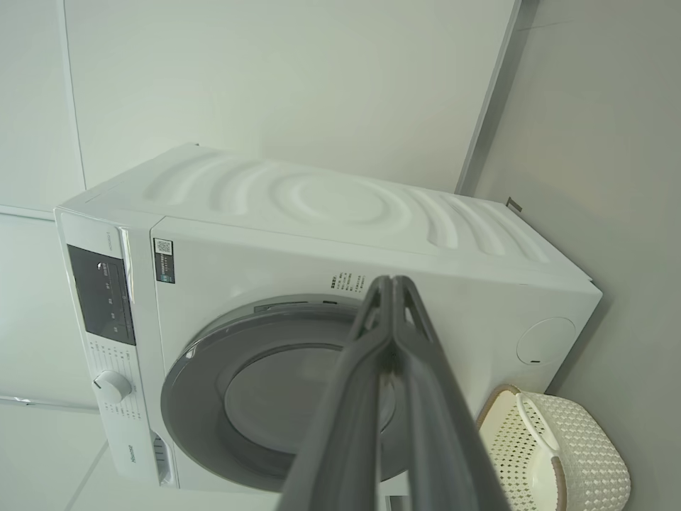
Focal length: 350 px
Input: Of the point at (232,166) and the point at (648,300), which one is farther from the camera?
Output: The point at (232,166)
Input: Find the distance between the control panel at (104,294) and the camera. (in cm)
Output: Around 51.1 cm
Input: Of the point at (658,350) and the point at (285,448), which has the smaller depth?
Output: The point at (658,350)
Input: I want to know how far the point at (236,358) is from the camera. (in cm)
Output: Around 54.4 cm
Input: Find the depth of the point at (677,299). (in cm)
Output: Around 40.5 cm
